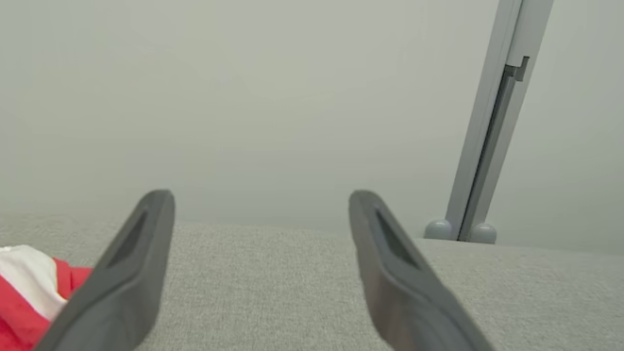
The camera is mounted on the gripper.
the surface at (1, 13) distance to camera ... 24 in
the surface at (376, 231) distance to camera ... 4 in
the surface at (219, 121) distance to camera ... 26 in
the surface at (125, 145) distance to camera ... 27 in
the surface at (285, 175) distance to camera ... 28 in
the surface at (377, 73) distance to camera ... 26 in
